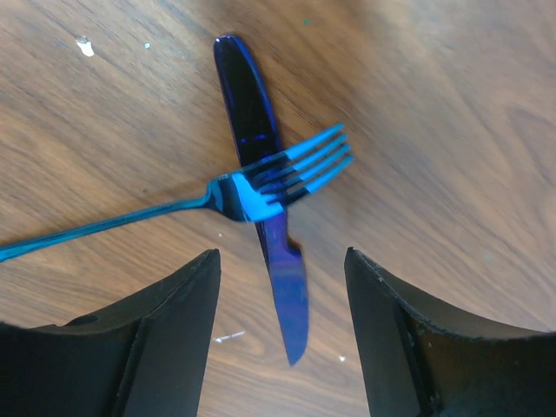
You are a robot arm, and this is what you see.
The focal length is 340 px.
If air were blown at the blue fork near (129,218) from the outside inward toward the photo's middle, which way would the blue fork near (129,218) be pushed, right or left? right
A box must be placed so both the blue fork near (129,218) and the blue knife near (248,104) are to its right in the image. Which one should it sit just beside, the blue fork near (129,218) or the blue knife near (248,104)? the blue fork
